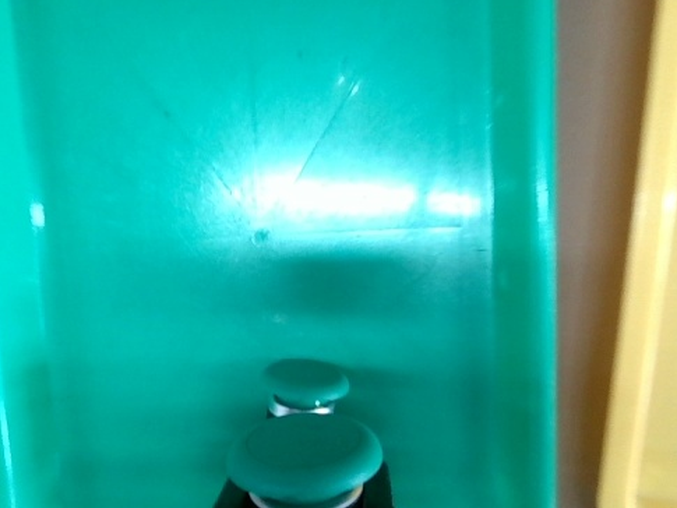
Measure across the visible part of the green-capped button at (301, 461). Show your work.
True size ≈ 3.8 cm
Edge pixels: (228, 458), (380, 466)
Size in pixels = √((380 − 228)² + (466 − 458)²) = 152 px
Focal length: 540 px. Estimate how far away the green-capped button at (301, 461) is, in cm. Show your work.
Depth = focal length × true size ÷ size in pixels = 540 × 3.8 ÷ 152 = 13.5 cm
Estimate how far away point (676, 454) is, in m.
0.257
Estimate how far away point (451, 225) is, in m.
0.247
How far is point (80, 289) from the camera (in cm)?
25.1
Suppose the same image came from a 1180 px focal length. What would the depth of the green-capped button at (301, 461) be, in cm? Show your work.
Depth = focal length × true size ÷ size in pixels = 1180 × 3.8 ÷ 152 = 29.5 cm
